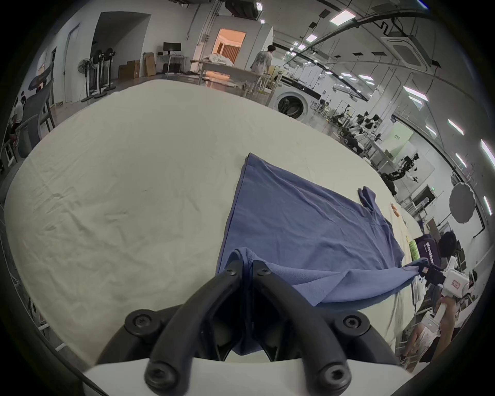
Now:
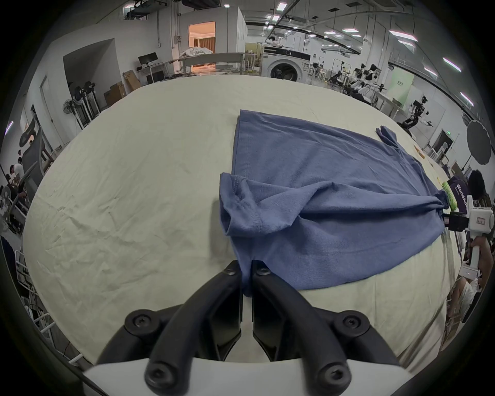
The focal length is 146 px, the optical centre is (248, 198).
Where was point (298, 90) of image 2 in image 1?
[300, 137]
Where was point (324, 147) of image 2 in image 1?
[308, 208]
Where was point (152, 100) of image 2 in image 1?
[166, 103]
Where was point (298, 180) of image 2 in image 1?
[279, 235]
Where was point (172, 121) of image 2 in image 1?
[184, 142]
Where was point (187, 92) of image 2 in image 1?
[201, 107]
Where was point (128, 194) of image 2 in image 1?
[137, 214]
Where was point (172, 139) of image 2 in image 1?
[183, 166]
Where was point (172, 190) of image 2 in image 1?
[181, 224]
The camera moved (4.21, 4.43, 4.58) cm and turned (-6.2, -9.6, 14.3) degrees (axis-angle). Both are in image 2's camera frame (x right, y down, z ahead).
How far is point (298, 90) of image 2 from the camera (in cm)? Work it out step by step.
In image 1: (300, 137)
Lens distortion: too large to triangulate
Depth ≈ 51.6 cm
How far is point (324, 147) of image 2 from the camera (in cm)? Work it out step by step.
In image 1: (308, 208)
Lens distortion: too large to triangulate
Depth ≈ 24.2 cm
